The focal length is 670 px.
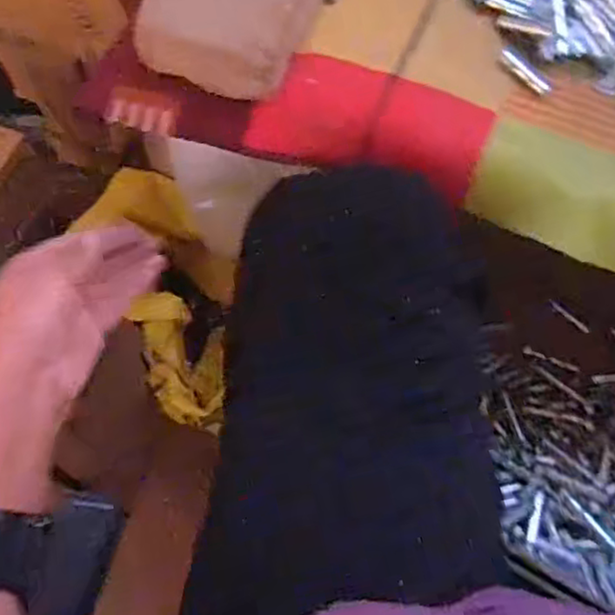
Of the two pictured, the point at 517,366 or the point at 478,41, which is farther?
the point at 517,366

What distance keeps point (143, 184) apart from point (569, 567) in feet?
1.76

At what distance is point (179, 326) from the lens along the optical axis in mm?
699

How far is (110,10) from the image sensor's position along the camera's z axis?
1.858 ft

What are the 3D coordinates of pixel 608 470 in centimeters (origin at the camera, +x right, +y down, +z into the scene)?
(26.6, 14.2, 63.6)

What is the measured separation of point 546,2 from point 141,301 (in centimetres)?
45.4

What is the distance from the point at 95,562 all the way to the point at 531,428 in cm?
43.6

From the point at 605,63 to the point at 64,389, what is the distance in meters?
0.45

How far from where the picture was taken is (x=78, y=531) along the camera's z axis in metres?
0.36

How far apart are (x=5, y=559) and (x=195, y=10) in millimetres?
359

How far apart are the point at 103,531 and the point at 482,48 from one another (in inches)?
17.29

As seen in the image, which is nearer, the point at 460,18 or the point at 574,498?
the point at 460,18

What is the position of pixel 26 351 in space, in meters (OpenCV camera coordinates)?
(-0.158, 0.024, 0.369)

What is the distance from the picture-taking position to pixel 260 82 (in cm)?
46.5

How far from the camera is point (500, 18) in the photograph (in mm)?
528

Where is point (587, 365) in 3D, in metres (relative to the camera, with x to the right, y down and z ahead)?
(0.277, 0.055, 0.700)

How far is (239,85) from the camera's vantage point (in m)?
0.47

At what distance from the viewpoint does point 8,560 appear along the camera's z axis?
342mm

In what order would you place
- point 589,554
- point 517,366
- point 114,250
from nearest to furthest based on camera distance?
point 114,250
point 589,554
point 517,366

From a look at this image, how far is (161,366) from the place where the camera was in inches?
27.65

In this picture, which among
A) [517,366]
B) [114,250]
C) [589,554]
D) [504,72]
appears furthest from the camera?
[517,366]

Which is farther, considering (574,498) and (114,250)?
(574,498)

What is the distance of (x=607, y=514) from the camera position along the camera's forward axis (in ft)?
2.04
